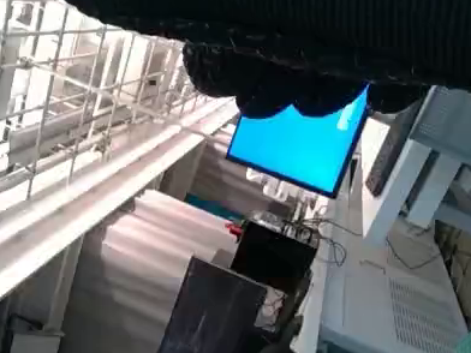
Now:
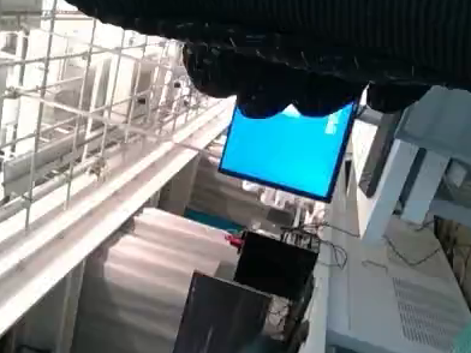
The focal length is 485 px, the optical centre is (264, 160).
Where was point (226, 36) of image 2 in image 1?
on the gripper
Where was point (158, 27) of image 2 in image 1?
on the gripper
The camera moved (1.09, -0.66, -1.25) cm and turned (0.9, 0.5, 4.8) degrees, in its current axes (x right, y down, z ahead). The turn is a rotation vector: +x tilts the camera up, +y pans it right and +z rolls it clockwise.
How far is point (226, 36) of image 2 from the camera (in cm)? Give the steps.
In image 1: it moves with the camera, so can't triangulate
Estimated depth ≈ 7.5 cm
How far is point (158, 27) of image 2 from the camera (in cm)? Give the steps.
In image 1: it moves with the camera, so can't triangulate
Estimated depth ≈ 7.8 cm
